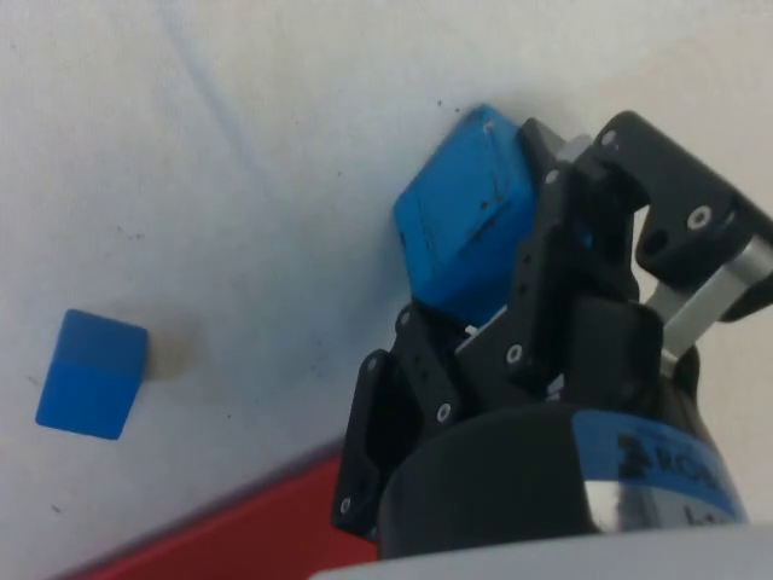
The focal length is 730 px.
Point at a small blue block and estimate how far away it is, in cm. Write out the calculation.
Position in the image: (93, 372)
Edges: (78, 432), (112, 319)
Size in the image = sqrt((112 - 78)^2 + (432 - 319)^2) = 118 px
Actual size: about 4.0 cm
Distance from the camera = focal length * actual size / size in the image = 730 * 4.0 / 118 = 24.7 cm
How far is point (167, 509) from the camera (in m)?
0.32
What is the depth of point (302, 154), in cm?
24.0
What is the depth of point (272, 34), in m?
0.22
